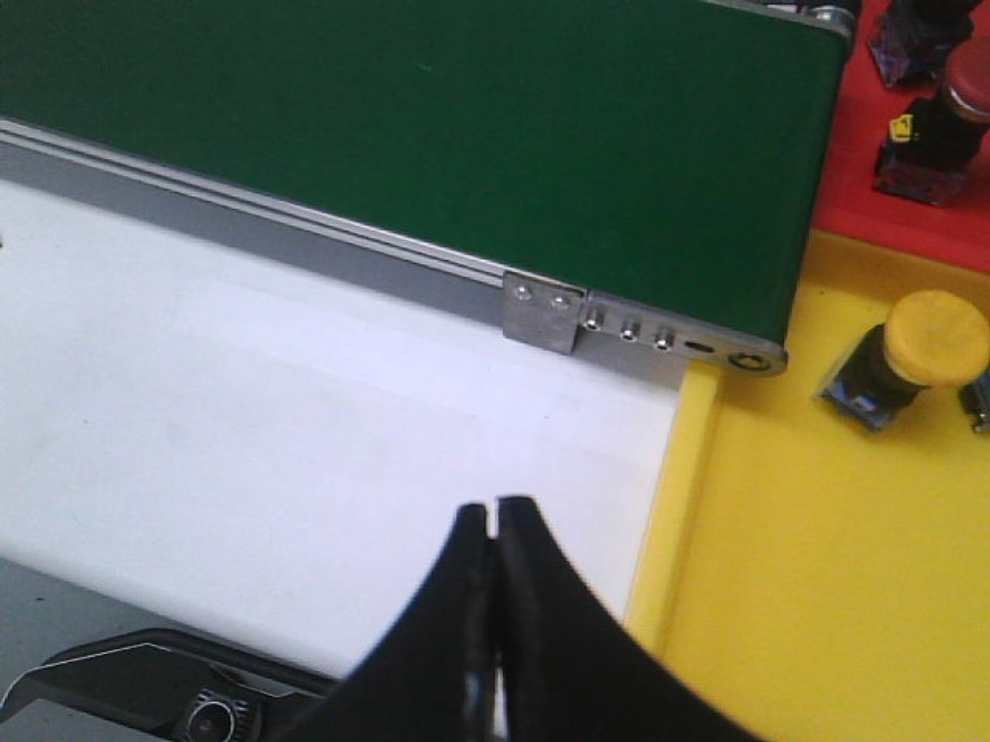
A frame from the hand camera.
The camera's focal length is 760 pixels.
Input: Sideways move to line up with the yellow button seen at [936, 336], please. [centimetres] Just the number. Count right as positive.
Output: 16.0
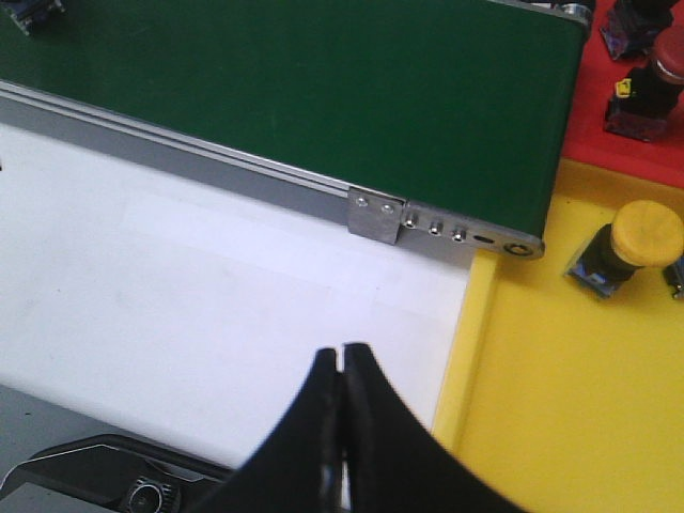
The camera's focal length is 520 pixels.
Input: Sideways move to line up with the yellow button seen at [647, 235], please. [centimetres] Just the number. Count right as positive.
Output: 15.9
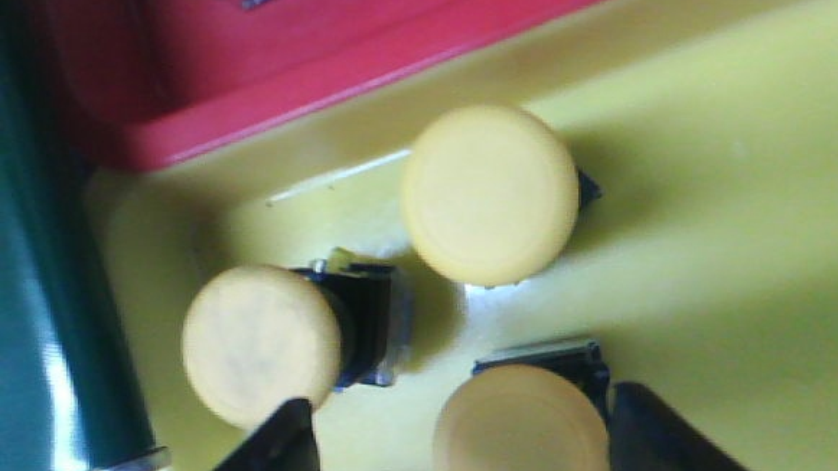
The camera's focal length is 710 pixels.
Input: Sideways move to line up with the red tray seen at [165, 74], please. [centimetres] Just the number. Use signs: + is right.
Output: -10.8
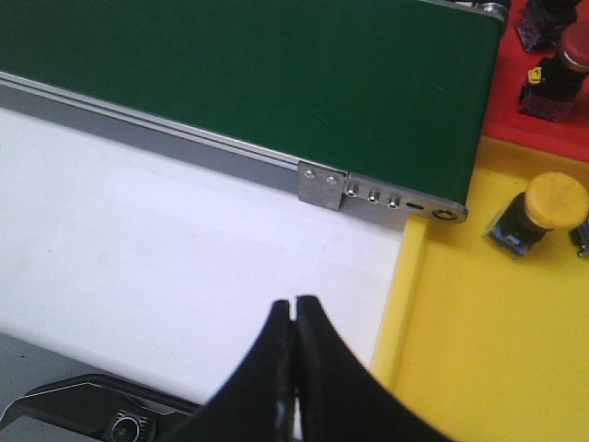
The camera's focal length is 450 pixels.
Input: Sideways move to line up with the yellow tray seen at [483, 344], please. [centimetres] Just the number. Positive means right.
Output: 13.2
